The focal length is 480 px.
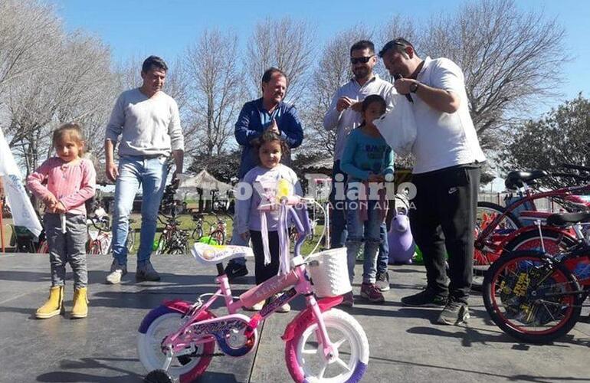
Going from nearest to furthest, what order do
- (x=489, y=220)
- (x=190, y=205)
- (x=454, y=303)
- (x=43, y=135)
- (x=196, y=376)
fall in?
(x=196, y=376), (x=454, y=303), (x=489, y=220), (x=43, y=135), (x=190, y=205)

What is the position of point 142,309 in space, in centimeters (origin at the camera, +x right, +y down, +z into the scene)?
(-108, 83, 339)

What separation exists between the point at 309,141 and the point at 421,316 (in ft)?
94.8

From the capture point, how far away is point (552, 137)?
23922 mm

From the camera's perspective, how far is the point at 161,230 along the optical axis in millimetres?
17125

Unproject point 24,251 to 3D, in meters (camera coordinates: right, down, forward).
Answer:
(-6.46, 1.44, 11.44)

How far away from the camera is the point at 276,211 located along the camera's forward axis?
9.22ft

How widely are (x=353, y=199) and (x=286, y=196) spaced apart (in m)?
1.24

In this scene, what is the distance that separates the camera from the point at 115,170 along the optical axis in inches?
169

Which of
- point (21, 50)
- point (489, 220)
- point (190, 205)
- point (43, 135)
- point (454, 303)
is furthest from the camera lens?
point (190, 205)

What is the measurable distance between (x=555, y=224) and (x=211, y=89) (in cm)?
3598

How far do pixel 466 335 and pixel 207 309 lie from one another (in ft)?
5.43

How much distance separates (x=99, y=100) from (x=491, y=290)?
99.7 ft

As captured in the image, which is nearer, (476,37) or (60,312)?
(60,312)

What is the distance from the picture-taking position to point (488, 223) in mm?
4773

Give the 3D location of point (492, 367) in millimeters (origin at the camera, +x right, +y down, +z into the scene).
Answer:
(1003, 894, 2432)

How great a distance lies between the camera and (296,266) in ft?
7.45

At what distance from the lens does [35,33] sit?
22.8 m

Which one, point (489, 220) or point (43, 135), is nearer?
point (489, 220)

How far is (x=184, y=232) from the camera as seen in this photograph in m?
14.2

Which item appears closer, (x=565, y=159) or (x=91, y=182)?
(x=91, y=182)

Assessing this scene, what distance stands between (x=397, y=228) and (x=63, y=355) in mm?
4035

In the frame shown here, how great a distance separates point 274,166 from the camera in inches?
127
